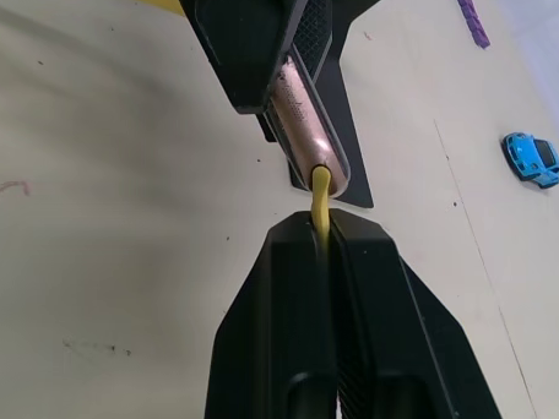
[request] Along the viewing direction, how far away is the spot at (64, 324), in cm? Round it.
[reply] Its depth is about 12 centimetres.
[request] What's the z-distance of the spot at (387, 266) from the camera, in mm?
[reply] 72 millimetres or so.
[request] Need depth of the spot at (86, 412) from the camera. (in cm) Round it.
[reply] I'd say 11 centimetres.
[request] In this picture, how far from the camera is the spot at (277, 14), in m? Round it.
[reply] 0.09 metres from the camera.
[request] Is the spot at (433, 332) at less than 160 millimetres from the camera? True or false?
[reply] true
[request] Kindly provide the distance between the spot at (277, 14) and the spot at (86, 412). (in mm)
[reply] I get 99 millimetres.
